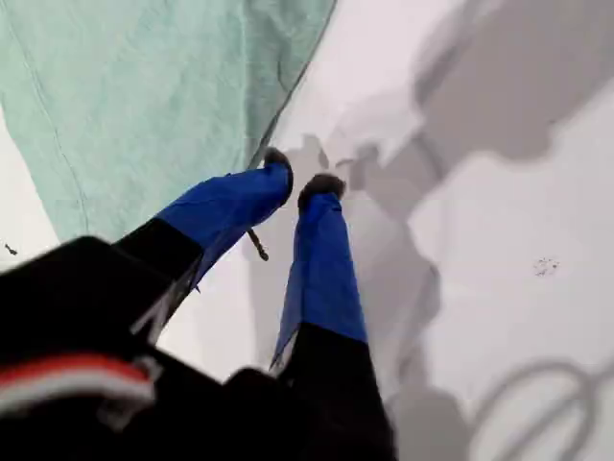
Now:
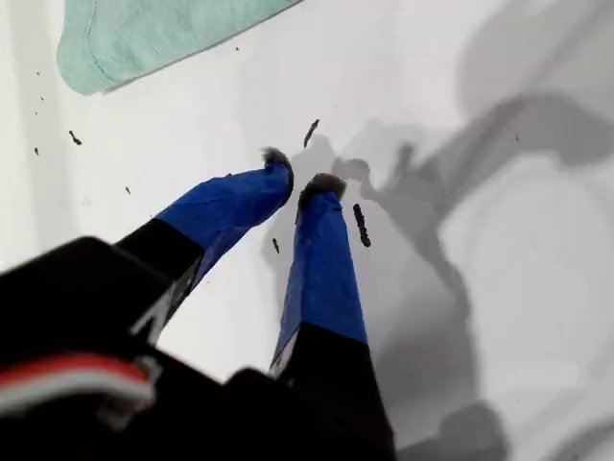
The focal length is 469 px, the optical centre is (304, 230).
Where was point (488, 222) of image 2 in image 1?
[352, 200]
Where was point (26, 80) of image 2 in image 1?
out of view
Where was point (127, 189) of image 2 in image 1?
hidden
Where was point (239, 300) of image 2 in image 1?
[186, 339]
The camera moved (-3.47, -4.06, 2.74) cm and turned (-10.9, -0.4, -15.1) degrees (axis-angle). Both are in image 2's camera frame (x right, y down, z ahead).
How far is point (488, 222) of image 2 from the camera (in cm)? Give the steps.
Same point in image 1: (352, 200)
Lens distortion: small
Corrected for the turn = (352, 200) rotated by (10.9, 0.4, 15.1) degrees = (375, 124)
Disparity in x = 375 - 488 = -113 px
Pixels from centre = 375 - 304 = 71 px
Depth = (focal length * move right - pixels from centre * move ahead) / disparity = (469 * (-3.47) - 71 * 2.74) / (-113) = (-1627.43 - 194.54) / (-113) = -1821.97 / (-113) = 16.1 cm
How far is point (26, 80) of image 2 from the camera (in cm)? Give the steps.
Same point in image 1: out of view, so can't triangulate
Depth ≈ 26.4 cm
